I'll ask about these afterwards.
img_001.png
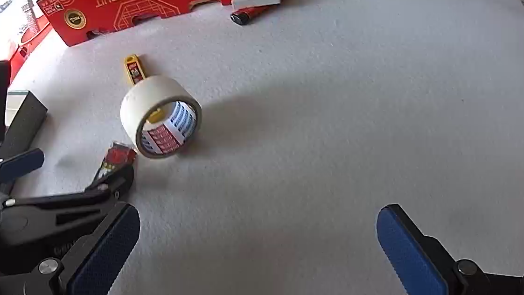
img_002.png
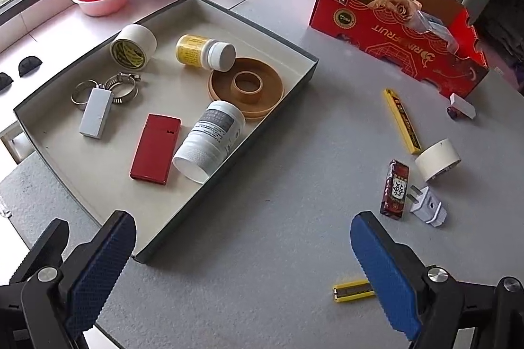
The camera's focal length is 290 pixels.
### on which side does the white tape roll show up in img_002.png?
right

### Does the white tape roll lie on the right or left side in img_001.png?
left

